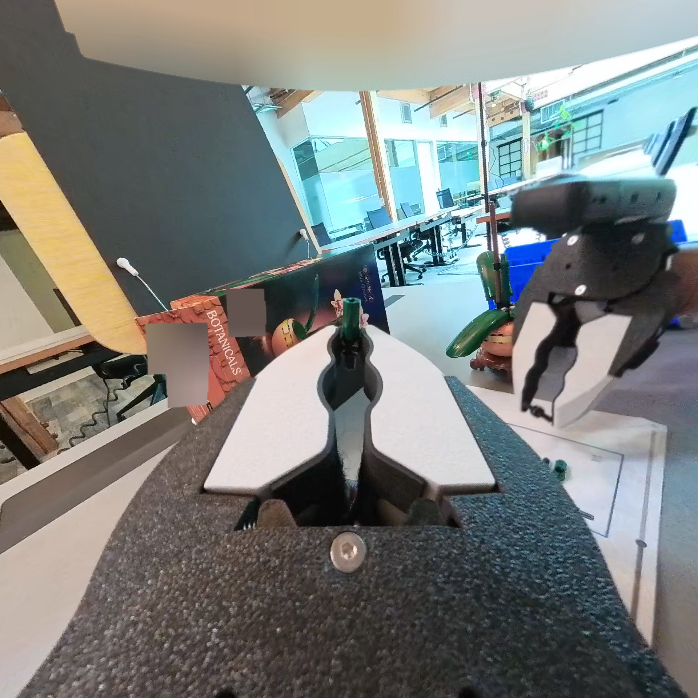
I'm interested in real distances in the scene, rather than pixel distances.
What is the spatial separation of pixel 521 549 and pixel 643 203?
0.232m

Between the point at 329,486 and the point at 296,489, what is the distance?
0.013m

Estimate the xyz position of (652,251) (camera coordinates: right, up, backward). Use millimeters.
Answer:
(193, 62, -186)

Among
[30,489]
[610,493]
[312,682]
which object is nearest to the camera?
[312,682]

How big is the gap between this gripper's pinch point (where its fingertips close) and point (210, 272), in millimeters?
307

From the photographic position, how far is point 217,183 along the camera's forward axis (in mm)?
399

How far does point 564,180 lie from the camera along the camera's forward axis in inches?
6.44

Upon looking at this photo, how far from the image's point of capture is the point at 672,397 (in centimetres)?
27.5

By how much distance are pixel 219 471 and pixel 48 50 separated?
0.492 meters

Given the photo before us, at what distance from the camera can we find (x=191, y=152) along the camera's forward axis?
382 millimetres

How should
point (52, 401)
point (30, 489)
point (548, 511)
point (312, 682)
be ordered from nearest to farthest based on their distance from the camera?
point (312, 682), point (548, 511), point (30, 489), point (52, 401)

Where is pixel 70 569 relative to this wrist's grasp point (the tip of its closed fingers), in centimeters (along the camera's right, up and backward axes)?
(-25.2, -20.9, -12.1)

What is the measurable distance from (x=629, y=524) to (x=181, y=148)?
1.876 ft

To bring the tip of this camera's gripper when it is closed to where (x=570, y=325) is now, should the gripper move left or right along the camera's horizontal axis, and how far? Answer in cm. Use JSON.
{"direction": "right", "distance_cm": 18.5}

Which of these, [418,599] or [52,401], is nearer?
[418,599]

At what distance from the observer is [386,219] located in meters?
4.124

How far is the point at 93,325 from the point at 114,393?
3139 mm

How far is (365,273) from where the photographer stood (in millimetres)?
406

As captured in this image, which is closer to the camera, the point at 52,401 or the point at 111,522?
the point at 111,522

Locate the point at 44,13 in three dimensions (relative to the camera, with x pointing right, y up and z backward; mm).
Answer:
(-314, 346, -302)

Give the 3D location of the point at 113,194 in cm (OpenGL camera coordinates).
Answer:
(-25.7, 16.9, -31.9)

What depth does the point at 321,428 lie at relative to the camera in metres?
0.078

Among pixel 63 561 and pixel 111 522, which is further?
pixel 111 522

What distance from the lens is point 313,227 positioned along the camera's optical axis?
341.8cm

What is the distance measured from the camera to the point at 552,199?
0.539 ft

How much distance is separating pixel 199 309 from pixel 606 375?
1.039 feet

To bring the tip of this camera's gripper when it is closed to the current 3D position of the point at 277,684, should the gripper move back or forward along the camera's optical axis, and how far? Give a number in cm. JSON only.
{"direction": "back", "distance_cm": 10.7}
